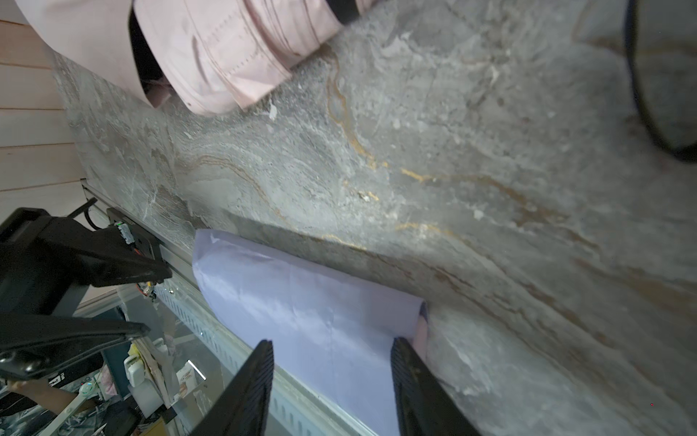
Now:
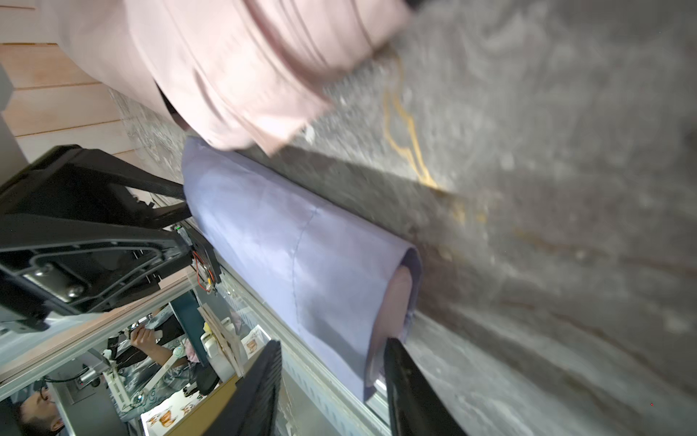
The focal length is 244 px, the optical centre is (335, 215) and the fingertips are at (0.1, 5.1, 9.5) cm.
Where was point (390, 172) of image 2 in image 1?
[330, 139]
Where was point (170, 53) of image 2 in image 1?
[174, 23]
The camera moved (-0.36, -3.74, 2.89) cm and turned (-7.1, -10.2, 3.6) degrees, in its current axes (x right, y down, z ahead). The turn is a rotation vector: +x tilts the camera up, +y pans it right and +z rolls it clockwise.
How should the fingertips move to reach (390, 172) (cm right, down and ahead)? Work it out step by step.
Same point in image 1: (330, 139)
Lens distortion: small
With the camera's turn undone = (330, 139) rotated by (7.1, 10.2, -3.6) degrees = (369, 102)
Shift in y = 102 − 172 = -70 px
Pixels from centre = 102 − 215 = -113 px
Depth = (focal length × move down − pixels from centre × move ahead) / shift = (244 × (-3.74) − (-113) × 2.89) / (-70) = (-912.56 − (-326.57)) / (-70) = -585.99 / (-70) = 8.4 cm
Right of the camera = (x − centre x) × depth / focal length = (390 − 335) × 8.4 / 244 = 1.9 cm
Down from the camera = (y − centre y) × depth / focal length = (172 − 215) × 8.4 / 244 = -1.5 cm
From the fingertips = (right, down, depth) − fingertips = (1.9, -1.5, 8.4) − (0.1, 5.1, 9.5) = (1.8, -6.6, -1.1) cm
Would the fingertips close on that exact spot? no
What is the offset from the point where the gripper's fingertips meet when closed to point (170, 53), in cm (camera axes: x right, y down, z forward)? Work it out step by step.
Same point in image 1: (174, 23)
Lens distortion: small, but non-square pixels can throw off triangulation
Depth ≈ 7.9 cm
Right of the camera ≈ -5.3 cm
Down from the camera ≈ -4.9 cm
From the fingertips = (right, down, depth) − fingertips = (-5.3, -4.9, 7.9) − (0.1, 5.1, 9.5) = (-5.4, -10.0, -1.6) cm
Would the fingertips close on that exact spot? no
